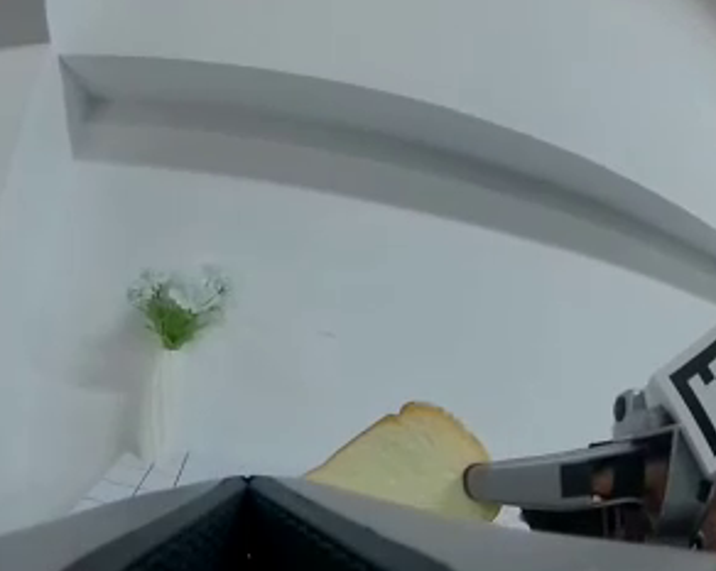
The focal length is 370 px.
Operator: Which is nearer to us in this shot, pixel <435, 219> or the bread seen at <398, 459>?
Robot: The bread seen at <398, 459>.
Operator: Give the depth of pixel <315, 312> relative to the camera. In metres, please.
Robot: Approximately 0.732 metres.
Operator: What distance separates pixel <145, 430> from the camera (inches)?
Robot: Approximately 21.1 inches.
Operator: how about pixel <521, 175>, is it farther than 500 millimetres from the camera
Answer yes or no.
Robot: Yes.
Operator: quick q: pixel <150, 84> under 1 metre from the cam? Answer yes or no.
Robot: Yes.
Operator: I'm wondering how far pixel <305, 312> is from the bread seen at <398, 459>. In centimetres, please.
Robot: Approximately 50.4 centimetres.
